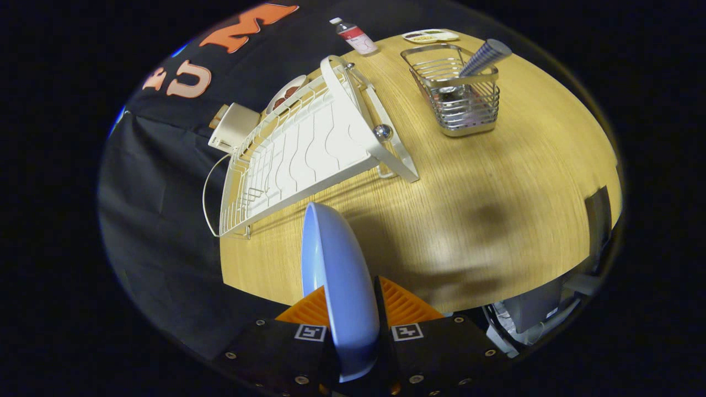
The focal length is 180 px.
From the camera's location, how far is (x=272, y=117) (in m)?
0.300

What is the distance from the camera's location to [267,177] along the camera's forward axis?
0.370 m

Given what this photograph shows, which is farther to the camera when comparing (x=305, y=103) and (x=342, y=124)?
(x=305, y=103)

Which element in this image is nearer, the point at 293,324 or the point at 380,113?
the point at 293,324

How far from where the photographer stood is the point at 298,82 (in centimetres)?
44.5

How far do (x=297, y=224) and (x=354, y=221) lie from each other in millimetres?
118

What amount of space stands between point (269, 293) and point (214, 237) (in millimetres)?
728

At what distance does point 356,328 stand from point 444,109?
0.201m

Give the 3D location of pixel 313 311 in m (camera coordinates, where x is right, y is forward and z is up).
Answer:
(-0.026, 0.087, -0.072)

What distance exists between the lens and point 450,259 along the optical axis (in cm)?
16.1

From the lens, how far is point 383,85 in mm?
259

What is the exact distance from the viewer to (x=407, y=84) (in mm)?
233

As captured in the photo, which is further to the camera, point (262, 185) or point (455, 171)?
point (262, 185)

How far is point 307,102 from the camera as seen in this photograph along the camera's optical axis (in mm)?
350

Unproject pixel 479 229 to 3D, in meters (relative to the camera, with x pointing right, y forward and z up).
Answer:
(0.122, 0.151, -0.027)

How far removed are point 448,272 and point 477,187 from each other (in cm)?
10.6

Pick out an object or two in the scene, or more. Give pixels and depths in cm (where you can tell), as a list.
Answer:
- white wire dish rack (298, 149)
- wooden table (496, 182): 14.8 cm
- basket (458, 94)
- spoon (485, 55)
- pale blue round plate (336, 275): 8.9 cm

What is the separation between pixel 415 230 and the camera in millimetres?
188
